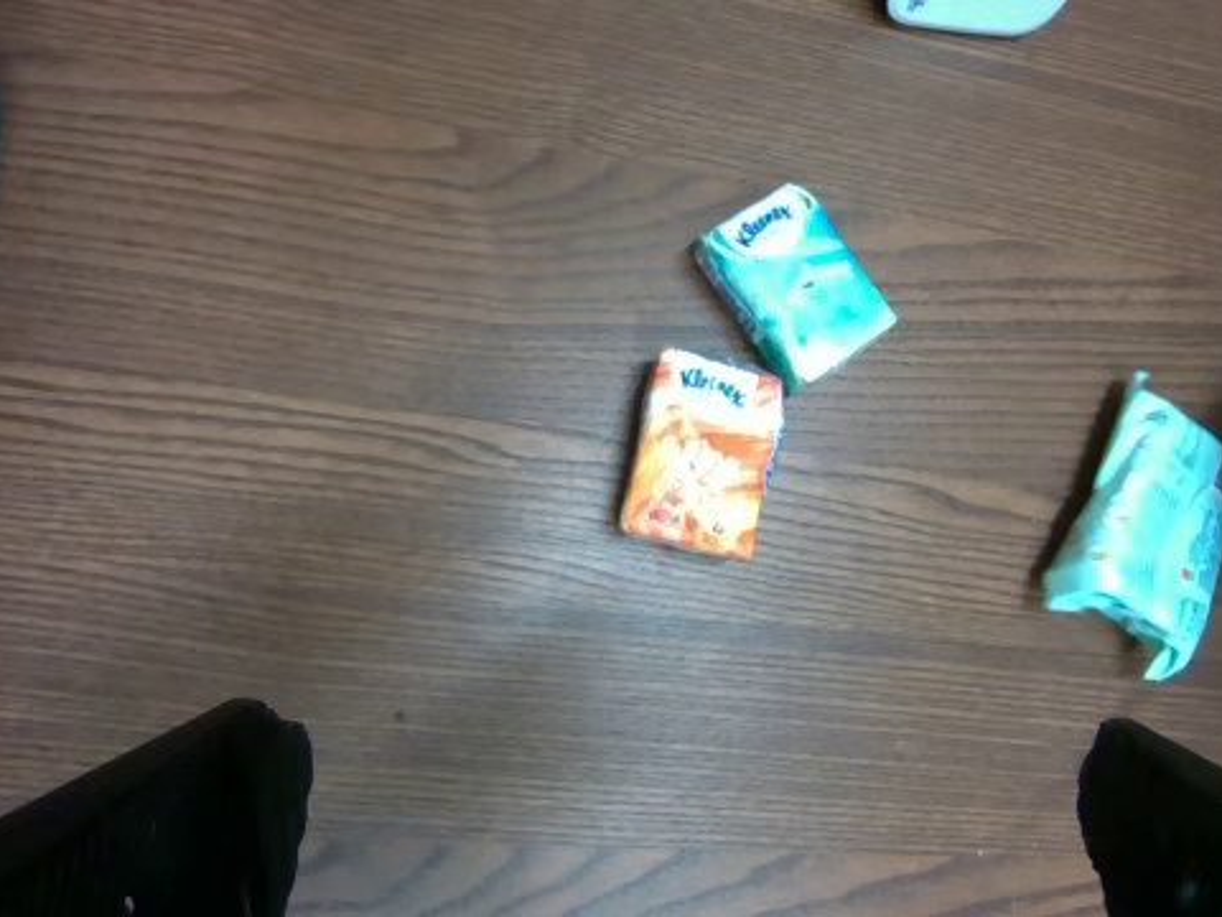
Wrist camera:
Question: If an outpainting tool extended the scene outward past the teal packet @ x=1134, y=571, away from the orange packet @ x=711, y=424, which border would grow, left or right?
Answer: Right.

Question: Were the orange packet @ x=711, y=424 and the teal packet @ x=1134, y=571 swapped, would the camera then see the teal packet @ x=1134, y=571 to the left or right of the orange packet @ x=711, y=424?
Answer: Left.

